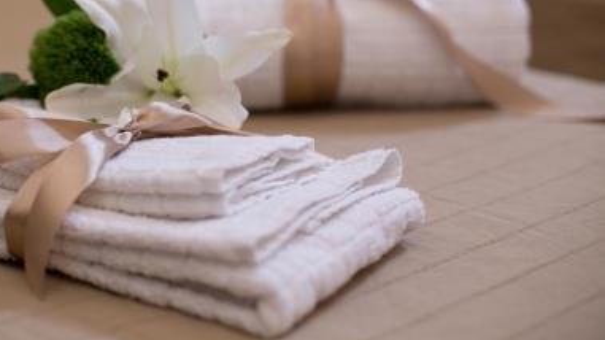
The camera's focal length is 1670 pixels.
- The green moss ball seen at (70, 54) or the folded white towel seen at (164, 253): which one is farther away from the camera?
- The green moss ball is the farther one.
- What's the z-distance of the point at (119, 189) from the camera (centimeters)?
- Its depth is about 104.0 centimeters.
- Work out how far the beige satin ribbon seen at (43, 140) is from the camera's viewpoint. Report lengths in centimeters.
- The depth is 108.6 centimeters.
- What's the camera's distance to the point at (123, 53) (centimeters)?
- It's about 120.5 centimeters away.
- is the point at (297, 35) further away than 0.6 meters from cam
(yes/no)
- Yes.
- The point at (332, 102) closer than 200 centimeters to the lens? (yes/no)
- Yes.
